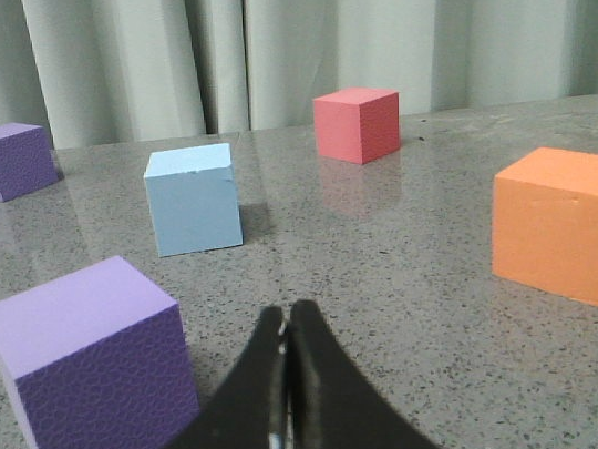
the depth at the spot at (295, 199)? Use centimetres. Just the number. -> 46.3
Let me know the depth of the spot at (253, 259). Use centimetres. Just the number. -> 37.2
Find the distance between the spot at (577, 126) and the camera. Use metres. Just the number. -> 0.570
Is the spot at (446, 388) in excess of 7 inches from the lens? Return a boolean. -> True
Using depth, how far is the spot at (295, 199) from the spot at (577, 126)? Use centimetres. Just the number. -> 31.9
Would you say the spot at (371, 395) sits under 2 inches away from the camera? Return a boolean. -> False
